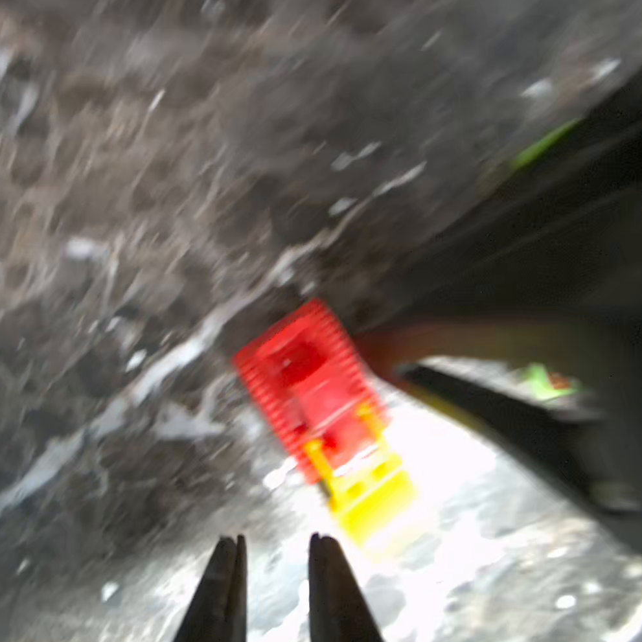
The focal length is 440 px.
| the red-and-yellow toy truck camera depth | 5 inches. |
| required lateral move for the red-and-yellow toy truck | Right. |
